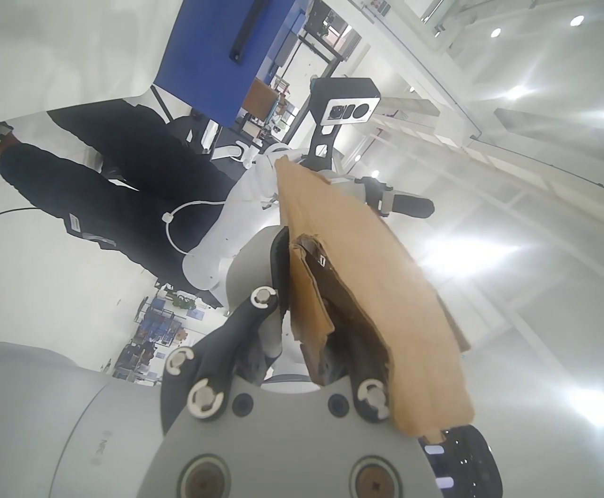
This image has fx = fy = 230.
Q: I need to know: is the point at (264,317) nearer the camera than the point at (428,175) is? Yes or no?
A: yes
Q: Report the depth value at the point at (69,381). Measure in cm.
A: 28.6 centimetres
Q: Is the point at (496,85) or the point at (418,178) the nearer one?
A: the point at (496,85)
